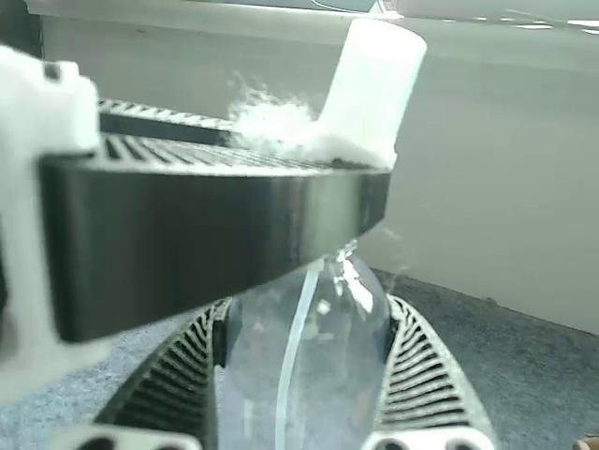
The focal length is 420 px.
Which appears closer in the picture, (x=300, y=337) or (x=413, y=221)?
(x=300, y=337)

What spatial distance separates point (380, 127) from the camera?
0.324 ft

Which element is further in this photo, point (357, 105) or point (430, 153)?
point (430, 153)

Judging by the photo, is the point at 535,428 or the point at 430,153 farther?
the point at 430,153

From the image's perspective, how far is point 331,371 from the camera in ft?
0.348

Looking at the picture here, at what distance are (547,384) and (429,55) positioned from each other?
315mm

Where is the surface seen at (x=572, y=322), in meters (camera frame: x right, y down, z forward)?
(0.268, 0.098, 0.433)

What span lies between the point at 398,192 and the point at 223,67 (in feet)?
0.871

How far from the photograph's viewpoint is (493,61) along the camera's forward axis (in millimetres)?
384

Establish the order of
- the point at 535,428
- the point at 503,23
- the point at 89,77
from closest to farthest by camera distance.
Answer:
the point at 535,428
the point at 503,23
the point at 89,77

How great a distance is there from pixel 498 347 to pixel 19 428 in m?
0.373

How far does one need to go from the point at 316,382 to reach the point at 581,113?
1.276ft

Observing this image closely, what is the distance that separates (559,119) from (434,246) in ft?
0.566

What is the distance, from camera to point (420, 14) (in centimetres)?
38.9

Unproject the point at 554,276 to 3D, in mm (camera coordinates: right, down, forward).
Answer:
(247, 51, 429)

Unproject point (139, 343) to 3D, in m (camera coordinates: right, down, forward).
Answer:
(-0.135, 0.093, 0.335)

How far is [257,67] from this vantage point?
505 mm

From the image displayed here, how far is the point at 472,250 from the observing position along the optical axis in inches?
18.05

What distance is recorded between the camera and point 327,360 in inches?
4.17

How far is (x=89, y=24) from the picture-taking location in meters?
0.601

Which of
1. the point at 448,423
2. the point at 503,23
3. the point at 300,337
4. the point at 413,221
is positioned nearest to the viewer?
the point at 448,423

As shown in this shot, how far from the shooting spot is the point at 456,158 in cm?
43.9
